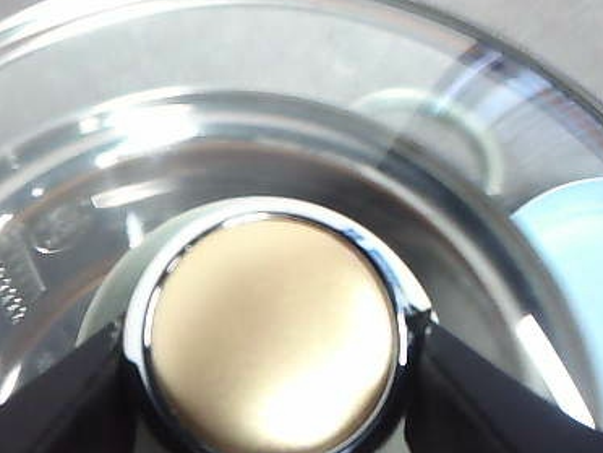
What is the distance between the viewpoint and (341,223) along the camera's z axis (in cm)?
11.3

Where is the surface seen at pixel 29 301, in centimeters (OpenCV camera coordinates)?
(-6.8, 1.9, 18.3)

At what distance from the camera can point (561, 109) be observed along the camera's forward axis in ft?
0.584

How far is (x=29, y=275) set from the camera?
0.602 ft

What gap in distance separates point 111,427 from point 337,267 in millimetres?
42

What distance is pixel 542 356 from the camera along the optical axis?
0.644ft

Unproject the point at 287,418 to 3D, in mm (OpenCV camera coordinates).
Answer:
(-2, 25, 100)

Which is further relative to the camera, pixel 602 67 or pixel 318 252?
pixel 602 67

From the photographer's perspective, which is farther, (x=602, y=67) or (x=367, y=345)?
(x=602, y=67)

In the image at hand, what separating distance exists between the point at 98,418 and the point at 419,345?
0.050 meters

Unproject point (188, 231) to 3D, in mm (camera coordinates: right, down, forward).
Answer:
(-17, 1, 111)

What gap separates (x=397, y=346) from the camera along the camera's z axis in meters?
0.106

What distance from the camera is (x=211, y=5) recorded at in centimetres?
18.6

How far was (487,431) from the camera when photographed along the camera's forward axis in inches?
3.68

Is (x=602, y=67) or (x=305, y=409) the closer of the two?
(x=305, y=409)

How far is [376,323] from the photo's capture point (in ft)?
0.349

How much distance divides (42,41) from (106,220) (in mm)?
47

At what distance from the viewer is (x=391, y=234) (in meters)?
0.199

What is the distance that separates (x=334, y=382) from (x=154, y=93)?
4.57 inches

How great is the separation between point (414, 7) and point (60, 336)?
0.122 meters

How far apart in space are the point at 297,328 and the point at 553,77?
0.351 feet

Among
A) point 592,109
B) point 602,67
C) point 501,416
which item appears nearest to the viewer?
point 501,416

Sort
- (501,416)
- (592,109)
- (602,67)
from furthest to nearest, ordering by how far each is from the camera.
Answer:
(602,67) → (592,109) → (501,416)
